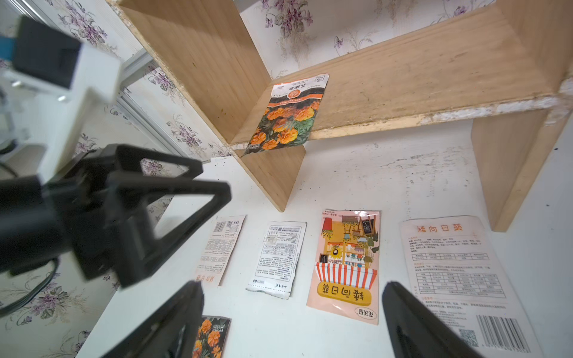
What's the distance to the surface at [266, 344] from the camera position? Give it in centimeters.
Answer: 33.5
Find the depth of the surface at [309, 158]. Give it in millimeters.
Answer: 573
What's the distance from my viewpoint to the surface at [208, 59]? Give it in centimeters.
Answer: 32.1
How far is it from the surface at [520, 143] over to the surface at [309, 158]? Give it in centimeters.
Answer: 40.7
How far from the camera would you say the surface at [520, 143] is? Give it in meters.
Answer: 0.210
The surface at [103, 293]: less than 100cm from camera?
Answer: yes
